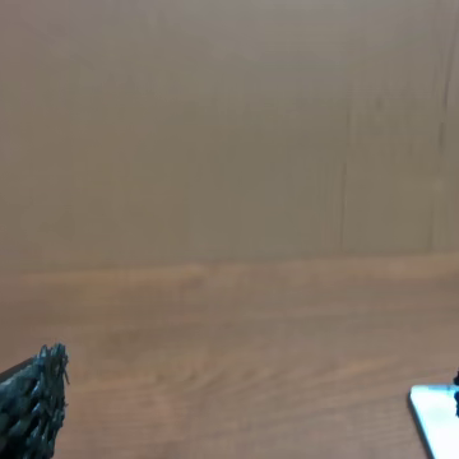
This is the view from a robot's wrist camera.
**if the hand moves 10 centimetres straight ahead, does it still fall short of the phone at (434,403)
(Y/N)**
Y

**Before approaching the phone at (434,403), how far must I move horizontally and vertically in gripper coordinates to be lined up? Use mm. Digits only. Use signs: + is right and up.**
(152, -232)

